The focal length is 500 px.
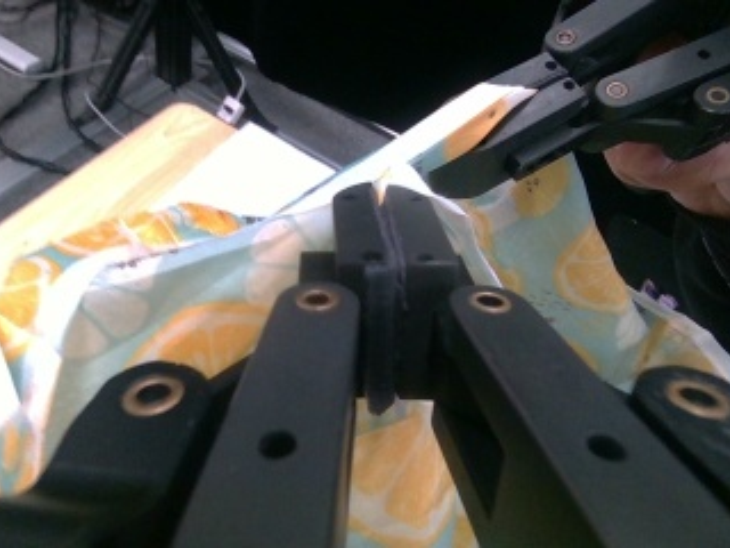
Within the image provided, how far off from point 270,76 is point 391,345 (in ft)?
5.563

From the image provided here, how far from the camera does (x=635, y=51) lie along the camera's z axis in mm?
152

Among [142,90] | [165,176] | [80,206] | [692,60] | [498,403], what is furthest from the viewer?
[142,90]

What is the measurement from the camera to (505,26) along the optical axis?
3.704ft

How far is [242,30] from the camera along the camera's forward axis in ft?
5.319

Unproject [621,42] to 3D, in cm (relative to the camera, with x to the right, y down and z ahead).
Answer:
(7.5, -6.8, 14.8)

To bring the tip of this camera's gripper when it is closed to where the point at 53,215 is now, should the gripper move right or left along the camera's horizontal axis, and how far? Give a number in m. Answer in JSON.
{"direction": "left", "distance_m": 0.305}

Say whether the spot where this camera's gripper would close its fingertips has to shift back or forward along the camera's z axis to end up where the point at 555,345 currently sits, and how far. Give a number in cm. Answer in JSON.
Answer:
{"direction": "back", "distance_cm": 3.8}

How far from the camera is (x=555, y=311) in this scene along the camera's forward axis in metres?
0.183

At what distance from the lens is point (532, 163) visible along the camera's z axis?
14.5cm

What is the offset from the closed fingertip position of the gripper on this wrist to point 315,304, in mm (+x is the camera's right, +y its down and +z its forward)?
(-8, 10, -27)

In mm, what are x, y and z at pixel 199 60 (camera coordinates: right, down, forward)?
(-576, -742, 1692)

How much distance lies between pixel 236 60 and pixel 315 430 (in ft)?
6.127

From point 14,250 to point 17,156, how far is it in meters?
1.035

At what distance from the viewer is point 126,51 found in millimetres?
1422

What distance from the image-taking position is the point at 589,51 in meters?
0.147

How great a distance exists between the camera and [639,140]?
0.143m

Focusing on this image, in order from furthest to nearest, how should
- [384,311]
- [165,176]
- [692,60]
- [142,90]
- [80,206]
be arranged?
[142,90] → [165,176] → [80,206] → [692,60] → [384,311]

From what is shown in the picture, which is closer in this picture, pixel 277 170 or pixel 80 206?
pixel 80 206

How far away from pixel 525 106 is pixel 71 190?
0.495 meters

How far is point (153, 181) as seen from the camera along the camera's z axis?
1.753ft

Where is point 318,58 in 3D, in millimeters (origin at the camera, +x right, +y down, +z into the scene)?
(-141, -642, 1468)

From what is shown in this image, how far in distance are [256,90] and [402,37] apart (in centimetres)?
65.6

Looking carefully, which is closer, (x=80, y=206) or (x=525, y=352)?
(x=525, y=352)

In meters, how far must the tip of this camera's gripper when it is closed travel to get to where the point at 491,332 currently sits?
0.043

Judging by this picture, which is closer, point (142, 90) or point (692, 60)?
point (692, 60)

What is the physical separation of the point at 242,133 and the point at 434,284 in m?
0.570
